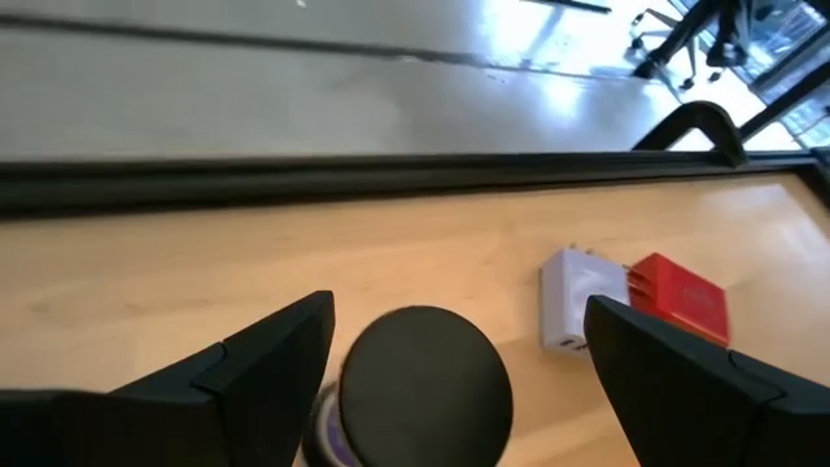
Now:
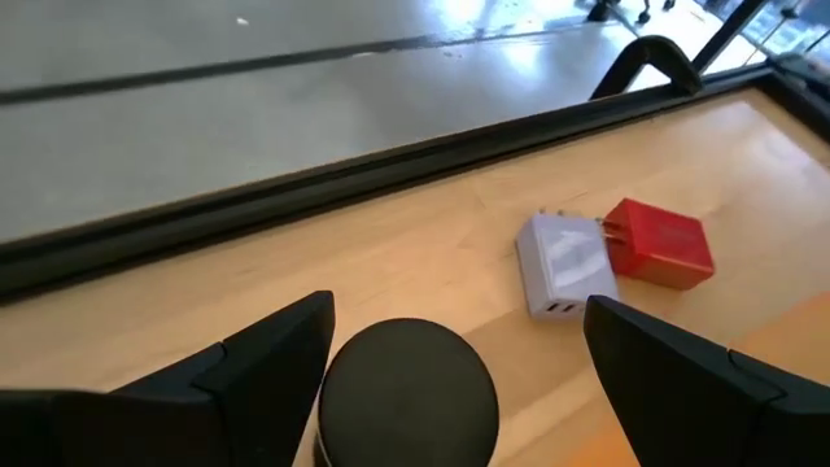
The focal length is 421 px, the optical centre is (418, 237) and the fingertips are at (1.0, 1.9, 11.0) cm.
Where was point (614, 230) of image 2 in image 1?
[637, 281]
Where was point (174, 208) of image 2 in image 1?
[196, 165]
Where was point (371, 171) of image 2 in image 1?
[410, 171]
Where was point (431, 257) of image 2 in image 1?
[454, 267]
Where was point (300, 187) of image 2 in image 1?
[335, 171]
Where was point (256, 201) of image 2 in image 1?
[286, 175]
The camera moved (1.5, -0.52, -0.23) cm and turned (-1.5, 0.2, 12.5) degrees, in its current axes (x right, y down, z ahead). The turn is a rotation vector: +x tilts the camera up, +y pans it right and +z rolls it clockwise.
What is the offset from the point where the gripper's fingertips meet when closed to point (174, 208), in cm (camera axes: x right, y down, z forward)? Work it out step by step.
Same point in image 1: (196, 165)
Lens distortion: small
Without the rotation = (196, 165) rotated by (1.5, -0.2, -12.5) degrees = (182, 204)
Parallax in x = 182 - 174 = 8 px, too small to triangulate
Estimated depth ~ 20.9 cm
Right of the camera = (x - centre x) * depth / focal length = (174 - 418) * 20.9 / 421 = -12.1 cm
Down from the camera = (y - centre y) * depth / focal length = (208 - 237) * 20.9 / 421 = -1.4 cm
From the fingertips = (right, down, depth) - fingertips = (-12.1, -1.4, 20.9) - (1.0, 1.9, 11.0) = (-13.1, -3.3, 9.9) cm
Would closing now pinch that exact spot? no
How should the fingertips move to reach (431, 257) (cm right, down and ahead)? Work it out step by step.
Same point in image 1: (454, 267)
Lens distortion: small
Without the rotation = (454, 267) rotated by (1.5, -0.2, -12.5) degrees = (457, 248)
Parallax in x = 457 - 431 = 26 px
Pixels from centre = 457 - 418 = 39 px
Depth = (focal length * move right - pixels from centre * move ahead) / parallax = (421 * 1.5 - 39 * (-0.23)) / 26 = (631.5 - (-8.97)) / 26 = 640.47 / 26 = 24.6 cm
Right of the camera = (x - centre x) * depth / focal length = (431 - 418) * 24.6 / 421 = 0.8 cm
Down from the camera = (y - centre y) * depth / focal length = (257 - 237) * 24.6 / 421 = 1.2 cm
From the fingertips = (right, down, depth) - fingertips = (0.8, 1.2, 24.6) - (1.0, 1.9, 11.0) = (-0.2, -0.7, 13.6) cm
Would closing now pinch that exact spot? no
